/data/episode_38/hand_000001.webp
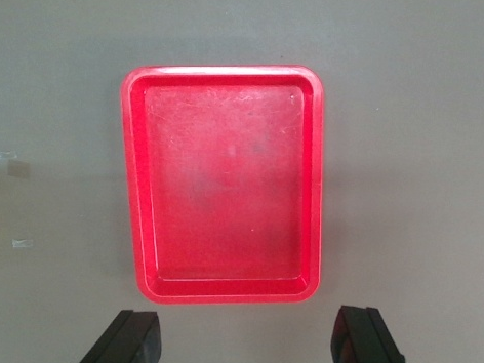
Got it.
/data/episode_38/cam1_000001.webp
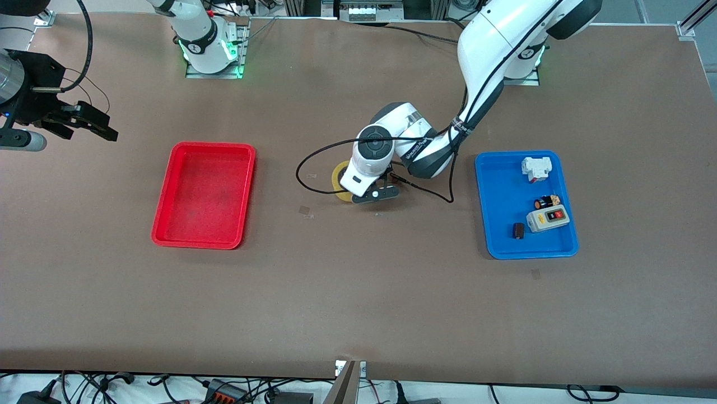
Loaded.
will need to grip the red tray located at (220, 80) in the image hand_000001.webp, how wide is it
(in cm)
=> 26.5 cm
